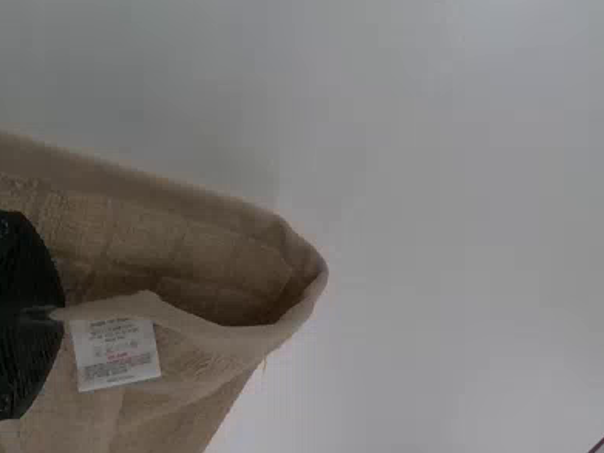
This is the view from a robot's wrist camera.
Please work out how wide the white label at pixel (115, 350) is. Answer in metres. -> 0.036 metres
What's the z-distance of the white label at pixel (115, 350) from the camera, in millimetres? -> 272 millimetres
